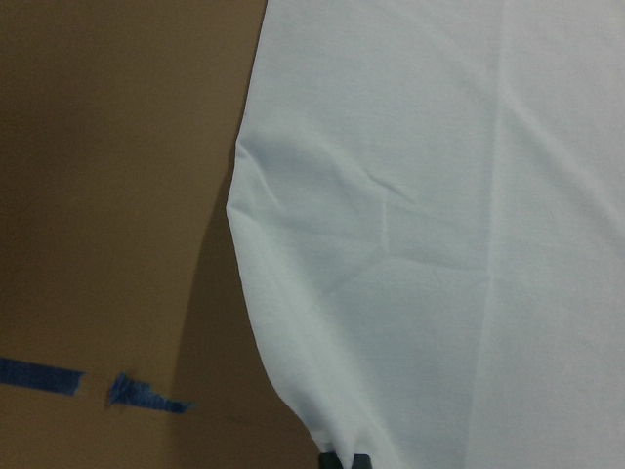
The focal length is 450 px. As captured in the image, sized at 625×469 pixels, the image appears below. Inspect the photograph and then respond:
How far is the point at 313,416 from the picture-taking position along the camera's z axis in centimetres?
16.8

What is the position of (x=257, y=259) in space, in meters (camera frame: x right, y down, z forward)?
(-0.027, 0.011, 0.218)

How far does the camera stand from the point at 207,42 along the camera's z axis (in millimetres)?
239

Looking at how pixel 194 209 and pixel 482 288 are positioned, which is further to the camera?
pixel 482 288

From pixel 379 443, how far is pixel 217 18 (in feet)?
0.744

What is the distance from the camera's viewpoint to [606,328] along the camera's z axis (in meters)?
0.250

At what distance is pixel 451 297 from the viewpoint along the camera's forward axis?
23.6cm

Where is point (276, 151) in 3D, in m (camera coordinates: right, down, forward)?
(-0.019, -0.044, 0.234)

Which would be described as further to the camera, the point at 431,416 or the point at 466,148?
the point at 466,148

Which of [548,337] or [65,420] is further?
[548,337]

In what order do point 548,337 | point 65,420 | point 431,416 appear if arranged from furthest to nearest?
point 548,337
point 431,416
point 65,420

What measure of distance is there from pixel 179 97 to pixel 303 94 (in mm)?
64

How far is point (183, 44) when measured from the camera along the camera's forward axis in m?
0.236

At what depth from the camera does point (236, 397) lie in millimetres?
207

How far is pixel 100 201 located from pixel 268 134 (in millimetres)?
88

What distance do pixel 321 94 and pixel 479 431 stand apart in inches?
7.52

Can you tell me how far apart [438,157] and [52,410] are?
0.733 feet

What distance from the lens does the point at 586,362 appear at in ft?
0.801

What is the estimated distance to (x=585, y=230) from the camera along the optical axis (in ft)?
0.852

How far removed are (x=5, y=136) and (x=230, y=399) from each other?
0.161 m

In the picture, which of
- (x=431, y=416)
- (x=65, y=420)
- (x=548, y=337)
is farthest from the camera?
(x=548, y=337)

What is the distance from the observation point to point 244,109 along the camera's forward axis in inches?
9.27

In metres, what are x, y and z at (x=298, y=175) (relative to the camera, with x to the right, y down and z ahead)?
(-0.008, -0.032, 0.233)
